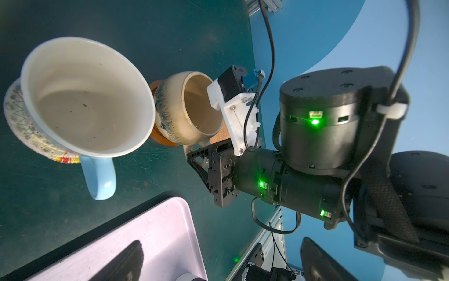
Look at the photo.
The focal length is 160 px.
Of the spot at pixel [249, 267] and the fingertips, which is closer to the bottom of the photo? the spot at pixel [249, 267]
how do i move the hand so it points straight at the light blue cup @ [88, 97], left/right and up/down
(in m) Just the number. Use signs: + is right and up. (-0.156, 0.062)
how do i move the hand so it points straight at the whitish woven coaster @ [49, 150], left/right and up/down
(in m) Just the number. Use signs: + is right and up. (-0.183, 0.017)
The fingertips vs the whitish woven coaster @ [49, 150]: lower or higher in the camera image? lower
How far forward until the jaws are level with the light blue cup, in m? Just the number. 0.137
